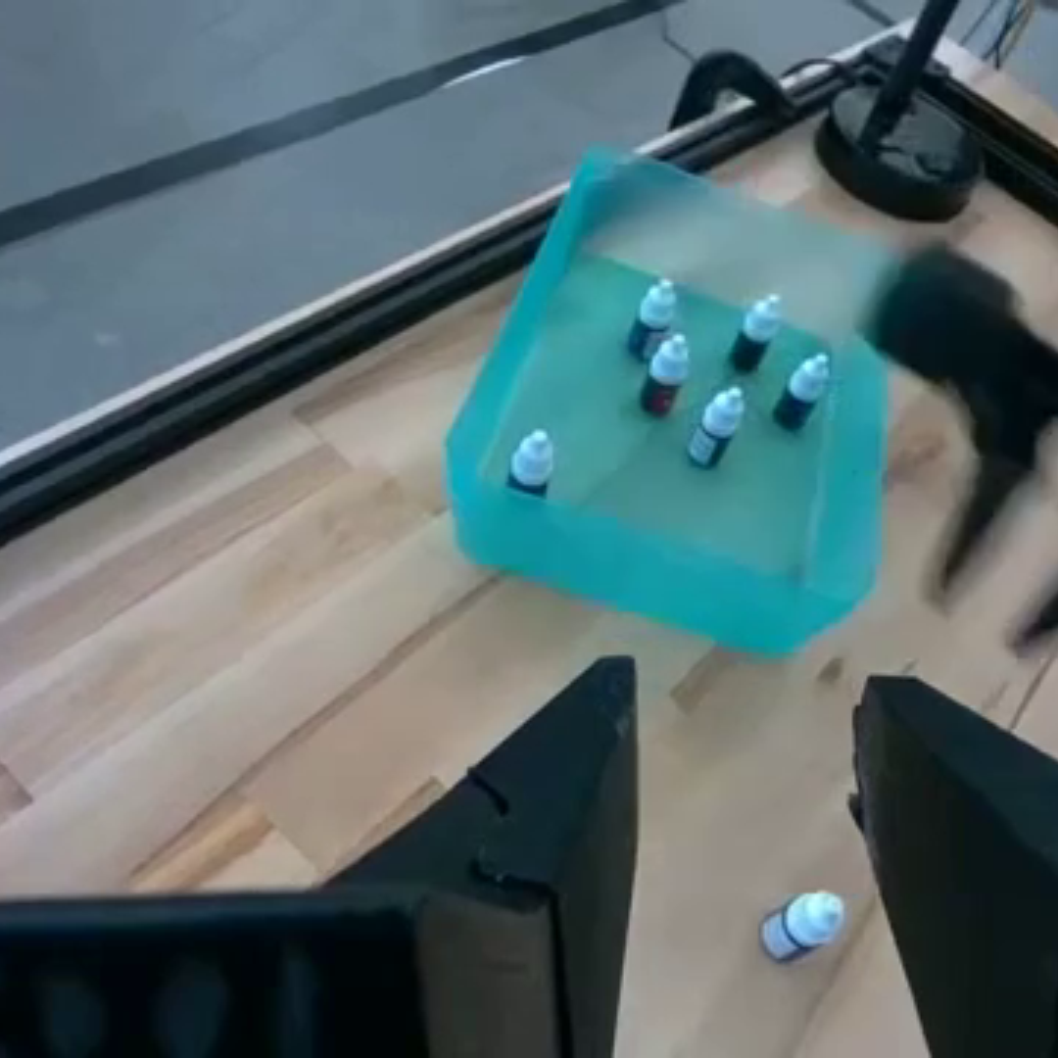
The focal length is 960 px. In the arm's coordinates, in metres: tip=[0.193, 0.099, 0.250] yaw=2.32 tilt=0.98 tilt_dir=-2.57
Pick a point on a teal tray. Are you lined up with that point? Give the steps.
Teal tray: at (603, 545)
Where the gripper would land if lowered vertically: (507, 1024)
Error right in the image: about 0.017 m
Error up in the image: about 0.163 m
Image right, in the arm's axes = (cos(yaw), sin(yaw)) = (cos(2.32), sin(2.32)) = (-0.681, 0.732)
Image up, in the arm's axes = (-sin(yaw), cos(yaw)) = (-0.732, -0.681)
Move = error right * image right + error up * image up = 0.017 * (-0.681, 0.732) + 0.163 * (-0.732, -0.681) = (-0.131, -0.099) m
New position = tip + move = (0.193, 0.099) + (-0.131, -0.099) = (0.062, 0.000) m
Distance to move = sqrt((-0.131)^2 + (-0.099)^2) = 0.164 m
Lined up (within 0.02 m)? 0.164 >= 0.02, so no
